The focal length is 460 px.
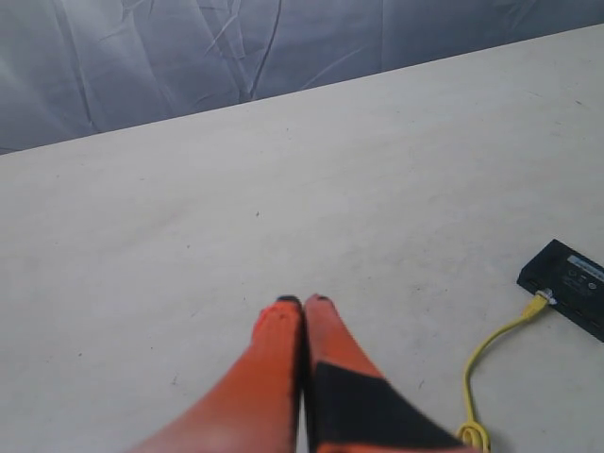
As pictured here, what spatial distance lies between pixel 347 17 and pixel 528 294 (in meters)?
0.544

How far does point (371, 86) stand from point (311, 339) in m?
0.644

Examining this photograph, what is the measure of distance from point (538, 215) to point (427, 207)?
0.371 feet

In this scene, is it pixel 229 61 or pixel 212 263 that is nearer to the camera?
pixel 212 263

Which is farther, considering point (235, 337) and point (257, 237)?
point (257, 237)

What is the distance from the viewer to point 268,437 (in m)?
0.061

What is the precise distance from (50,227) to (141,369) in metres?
0.231

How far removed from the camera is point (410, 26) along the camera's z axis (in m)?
0.818

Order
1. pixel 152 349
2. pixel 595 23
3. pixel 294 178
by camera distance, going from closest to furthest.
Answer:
pixel 152 349
pixel 294 178
pixel 595 23

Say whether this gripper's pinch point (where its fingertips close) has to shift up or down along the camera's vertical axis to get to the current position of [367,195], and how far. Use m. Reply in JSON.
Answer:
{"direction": "up", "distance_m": 0.043}

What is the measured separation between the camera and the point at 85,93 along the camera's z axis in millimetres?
747

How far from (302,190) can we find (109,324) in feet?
0.819

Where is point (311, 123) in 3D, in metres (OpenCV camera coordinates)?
(0.016, -0.114, 0.643)

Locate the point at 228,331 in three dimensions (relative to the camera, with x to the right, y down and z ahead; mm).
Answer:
(-65, 116, 427)

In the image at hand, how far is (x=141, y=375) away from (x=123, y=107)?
0.512 m

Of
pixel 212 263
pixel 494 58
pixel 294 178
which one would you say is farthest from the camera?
pixel 494 58

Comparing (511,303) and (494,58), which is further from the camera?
(494,58)

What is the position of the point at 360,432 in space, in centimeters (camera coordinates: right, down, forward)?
(0.8, 3.1, 6.3)

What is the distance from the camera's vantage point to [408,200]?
525 mm

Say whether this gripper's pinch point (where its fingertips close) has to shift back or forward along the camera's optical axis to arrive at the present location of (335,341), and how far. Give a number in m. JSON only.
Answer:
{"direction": "back", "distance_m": 0.028}

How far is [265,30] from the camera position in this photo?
764 mm

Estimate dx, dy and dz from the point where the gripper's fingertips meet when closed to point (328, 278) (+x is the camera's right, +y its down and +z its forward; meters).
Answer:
(0.027, 0.041, 0.339)

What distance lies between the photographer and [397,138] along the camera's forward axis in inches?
23.81

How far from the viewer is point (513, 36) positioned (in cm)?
88.8

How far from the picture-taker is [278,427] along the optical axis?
0.207 feet

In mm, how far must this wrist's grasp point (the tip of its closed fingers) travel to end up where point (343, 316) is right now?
319

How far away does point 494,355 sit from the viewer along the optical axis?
1.286ft
